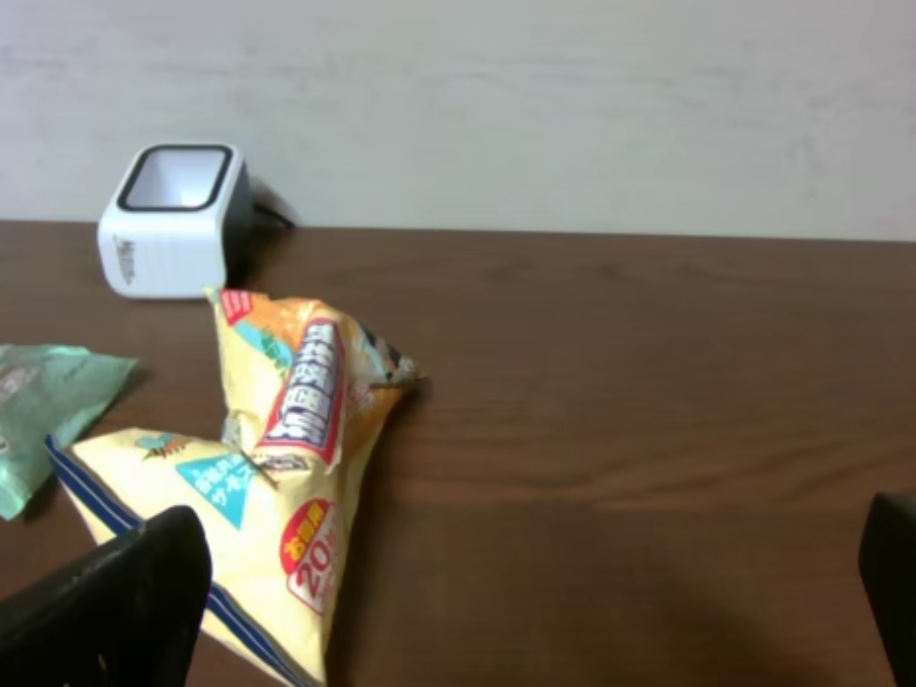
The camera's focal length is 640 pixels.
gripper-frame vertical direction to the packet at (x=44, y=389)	down
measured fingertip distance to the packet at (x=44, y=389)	34.2 cm
